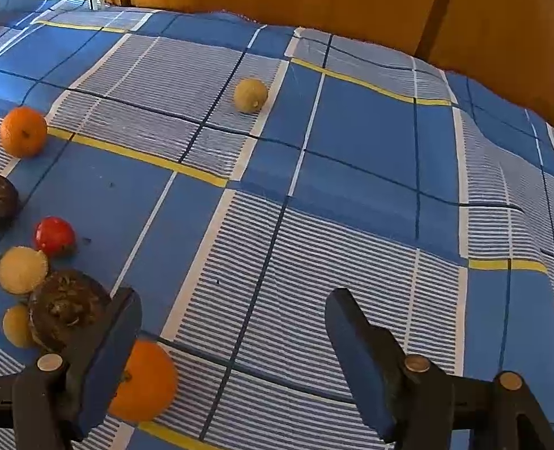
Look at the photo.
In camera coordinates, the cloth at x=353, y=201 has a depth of 235 mm.
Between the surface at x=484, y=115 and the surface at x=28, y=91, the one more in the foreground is the surface at x=28, y=91.
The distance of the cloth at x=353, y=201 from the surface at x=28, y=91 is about 297 mm.
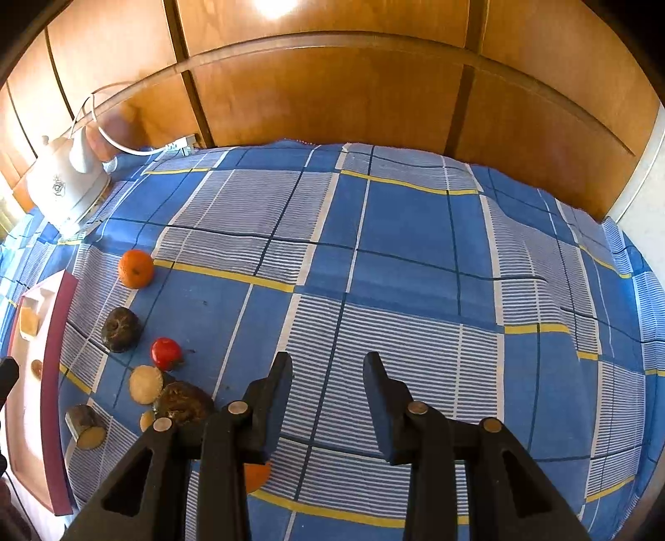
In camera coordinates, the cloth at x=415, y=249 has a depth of 217 mm.
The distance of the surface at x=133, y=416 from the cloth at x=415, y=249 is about 287 mm.
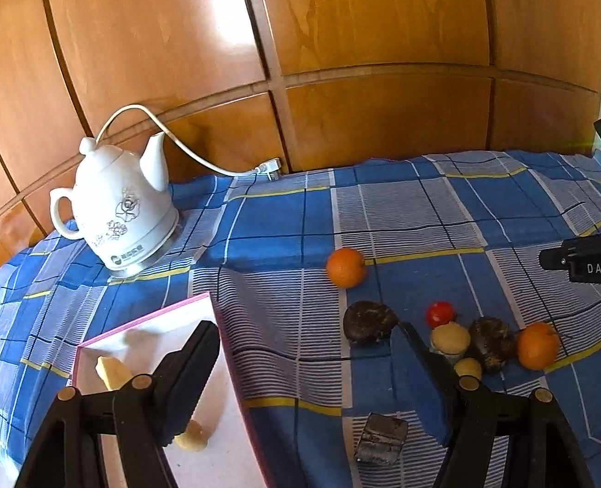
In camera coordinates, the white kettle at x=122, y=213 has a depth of 309 mm.
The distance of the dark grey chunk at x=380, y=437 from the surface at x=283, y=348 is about 116 mm.
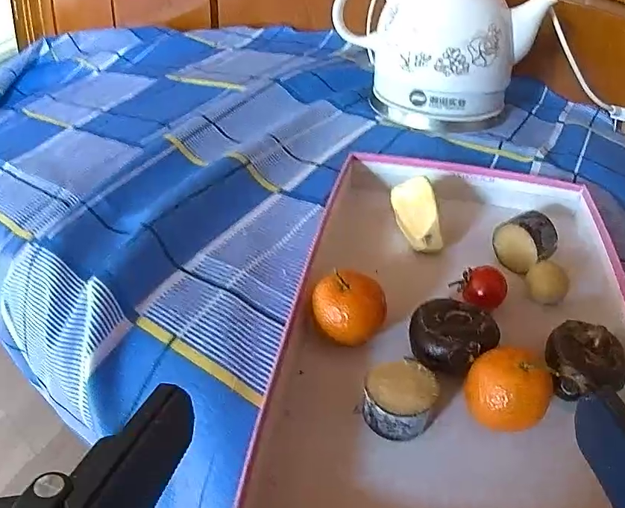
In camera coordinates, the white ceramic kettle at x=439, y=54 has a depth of 391 mm.
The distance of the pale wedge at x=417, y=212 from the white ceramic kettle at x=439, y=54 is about 200 mm.
